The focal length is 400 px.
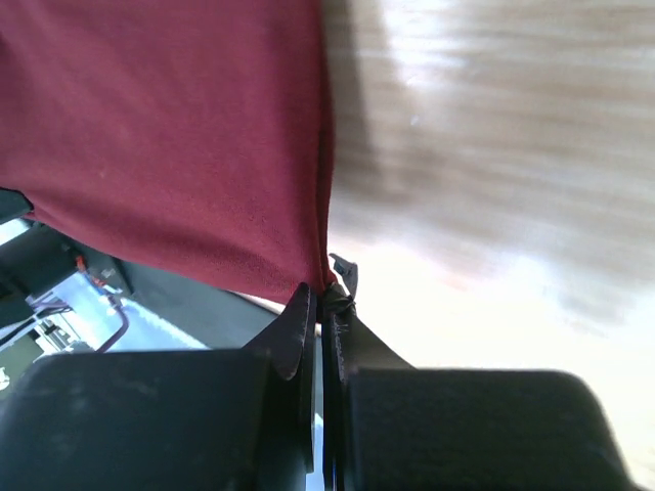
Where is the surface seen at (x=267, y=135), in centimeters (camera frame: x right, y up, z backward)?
(-2.3, 4.1, -15.1)

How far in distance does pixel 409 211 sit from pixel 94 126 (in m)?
0.17

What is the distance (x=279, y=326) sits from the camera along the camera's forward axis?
101mm

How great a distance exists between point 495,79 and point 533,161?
26 mm

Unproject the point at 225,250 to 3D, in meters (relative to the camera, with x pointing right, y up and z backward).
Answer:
(-0.048, -0.002, -0.187)

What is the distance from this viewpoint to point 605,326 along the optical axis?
5.30 inches

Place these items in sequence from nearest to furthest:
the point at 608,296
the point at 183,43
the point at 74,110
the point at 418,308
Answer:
1. the point at 608,296
2. the point at 183,43
3. the point at 418,308
4. the point at 74,110

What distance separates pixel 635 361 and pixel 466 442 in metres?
0.14

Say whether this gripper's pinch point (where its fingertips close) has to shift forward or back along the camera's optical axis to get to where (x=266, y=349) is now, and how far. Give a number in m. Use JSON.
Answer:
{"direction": "back", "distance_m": 0.064}

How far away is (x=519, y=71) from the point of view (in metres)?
0.10

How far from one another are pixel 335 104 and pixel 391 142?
0.03 metres

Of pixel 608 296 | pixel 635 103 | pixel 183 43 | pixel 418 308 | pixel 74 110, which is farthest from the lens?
pixel 74 110

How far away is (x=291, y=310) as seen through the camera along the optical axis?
0.11 m

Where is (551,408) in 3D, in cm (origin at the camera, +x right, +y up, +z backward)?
(1.8, -1.3, -3.2)

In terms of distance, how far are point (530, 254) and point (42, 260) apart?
435 millimetres

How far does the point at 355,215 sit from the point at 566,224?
0.259 ft

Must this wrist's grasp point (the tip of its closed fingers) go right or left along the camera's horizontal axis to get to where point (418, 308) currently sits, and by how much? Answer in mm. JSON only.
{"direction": "right", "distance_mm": 44}

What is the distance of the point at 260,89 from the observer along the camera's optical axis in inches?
5.61

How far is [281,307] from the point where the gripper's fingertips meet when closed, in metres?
0.12

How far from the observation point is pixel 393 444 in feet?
0.10

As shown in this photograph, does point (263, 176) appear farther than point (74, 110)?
No

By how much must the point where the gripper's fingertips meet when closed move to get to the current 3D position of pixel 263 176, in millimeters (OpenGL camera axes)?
(-24, 46, -13)

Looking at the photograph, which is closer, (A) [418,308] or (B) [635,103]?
(B) [635,103]

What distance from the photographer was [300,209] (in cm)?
15.6

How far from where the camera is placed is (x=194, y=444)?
0.03 m

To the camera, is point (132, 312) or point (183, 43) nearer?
point (183, 43)

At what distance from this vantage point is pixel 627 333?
13.1 cm
